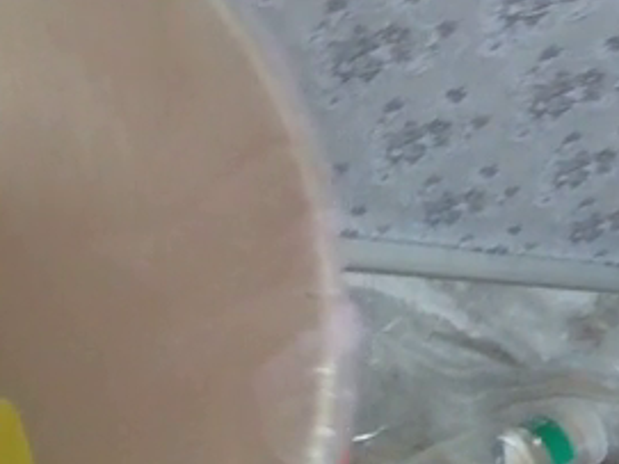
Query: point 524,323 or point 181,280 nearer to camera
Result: point 181,280
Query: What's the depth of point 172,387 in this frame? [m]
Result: 0.279 m
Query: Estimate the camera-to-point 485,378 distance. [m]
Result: 0.564 m
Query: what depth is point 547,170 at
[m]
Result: 0.539 m
